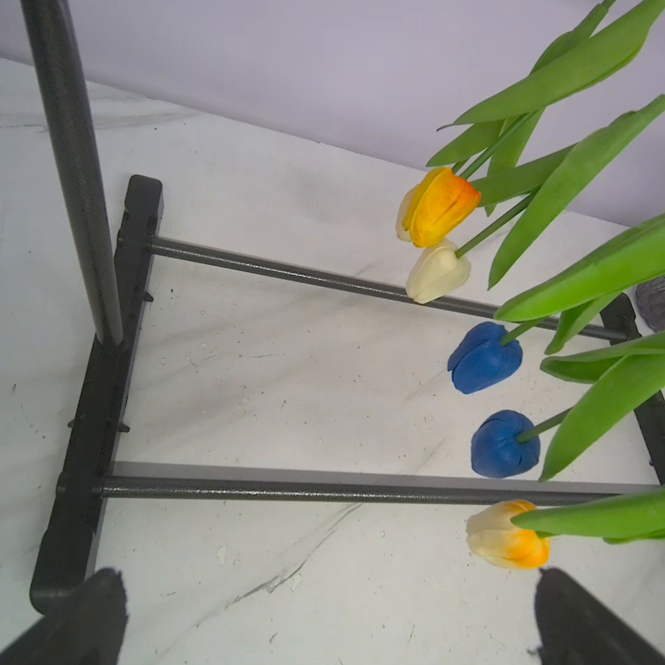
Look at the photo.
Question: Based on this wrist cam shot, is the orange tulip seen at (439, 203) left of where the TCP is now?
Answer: no

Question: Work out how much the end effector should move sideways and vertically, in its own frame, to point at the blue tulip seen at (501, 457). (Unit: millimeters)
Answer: 100 millimeters to the right, 72 millimeters down

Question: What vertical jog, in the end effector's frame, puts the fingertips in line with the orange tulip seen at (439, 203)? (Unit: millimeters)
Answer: 54 millimeters up

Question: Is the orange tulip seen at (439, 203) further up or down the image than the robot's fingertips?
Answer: up

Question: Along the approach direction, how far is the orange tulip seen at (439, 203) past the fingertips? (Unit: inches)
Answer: about 7.6 inches

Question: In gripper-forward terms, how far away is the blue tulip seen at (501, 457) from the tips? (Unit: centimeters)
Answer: about 13.3 centimeters

